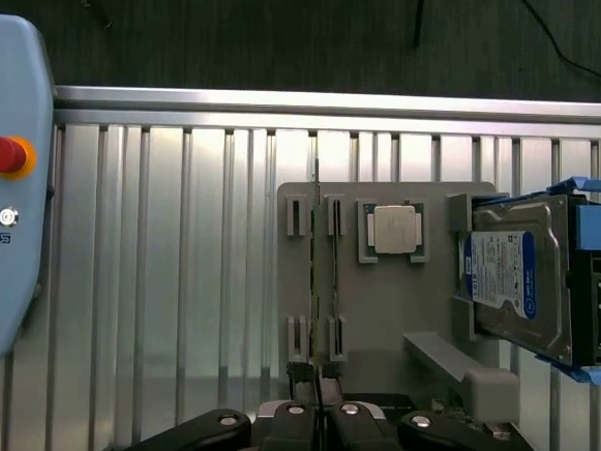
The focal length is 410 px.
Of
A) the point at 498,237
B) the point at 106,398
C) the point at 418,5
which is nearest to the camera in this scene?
the point at 498,237

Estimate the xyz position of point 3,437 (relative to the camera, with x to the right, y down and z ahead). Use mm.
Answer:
(-272, 194, 365)

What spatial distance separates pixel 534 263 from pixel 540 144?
189 millimetres

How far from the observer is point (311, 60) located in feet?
4.082

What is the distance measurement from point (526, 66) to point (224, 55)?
37.30 inches

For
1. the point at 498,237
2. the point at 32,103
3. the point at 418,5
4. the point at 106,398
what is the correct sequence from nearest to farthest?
the point at 498,237, the point at 32,103, the point at 106,398, the point at 418,5

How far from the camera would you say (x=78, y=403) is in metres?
0.371

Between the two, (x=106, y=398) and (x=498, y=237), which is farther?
(x=106, y=398)

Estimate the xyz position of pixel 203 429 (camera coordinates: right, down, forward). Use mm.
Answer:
(-22, 47, 93)

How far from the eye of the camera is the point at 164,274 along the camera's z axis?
37.9 cm

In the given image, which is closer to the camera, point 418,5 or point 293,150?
point 293,150

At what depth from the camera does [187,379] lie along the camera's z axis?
1.236 ft

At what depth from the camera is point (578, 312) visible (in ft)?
0.780

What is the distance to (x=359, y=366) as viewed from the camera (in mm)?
376

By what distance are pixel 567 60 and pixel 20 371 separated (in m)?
1.596

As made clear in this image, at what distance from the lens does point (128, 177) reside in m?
0.380

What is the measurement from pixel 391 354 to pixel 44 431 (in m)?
0.327

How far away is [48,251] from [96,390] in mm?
137

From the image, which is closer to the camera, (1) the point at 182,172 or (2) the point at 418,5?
(1) the point at 182,172

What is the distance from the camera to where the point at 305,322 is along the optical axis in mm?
366

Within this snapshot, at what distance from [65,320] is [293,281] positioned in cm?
21.5

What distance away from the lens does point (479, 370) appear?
0.830 feet

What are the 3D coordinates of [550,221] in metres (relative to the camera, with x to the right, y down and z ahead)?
(0.155, -0.002, 0.252)
